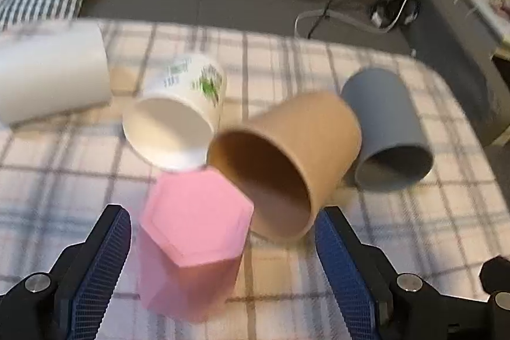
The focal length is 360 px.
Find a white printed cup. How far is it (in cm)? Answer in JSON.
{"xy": [171, 125], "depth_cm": 25.5}
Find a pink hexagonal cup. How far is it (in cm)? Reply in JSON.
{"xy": [194, 217], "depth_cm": 15.4}
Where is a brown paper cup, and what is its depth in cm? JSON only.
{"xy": [271, 164], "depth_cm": 29.3}
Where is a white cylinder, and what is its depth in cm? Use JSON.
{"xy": [58, 72], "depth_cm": 25.6}
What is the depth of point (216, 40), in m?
0.40
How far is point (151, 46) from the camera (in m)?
0.38
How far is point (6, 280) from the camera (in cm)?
19.5
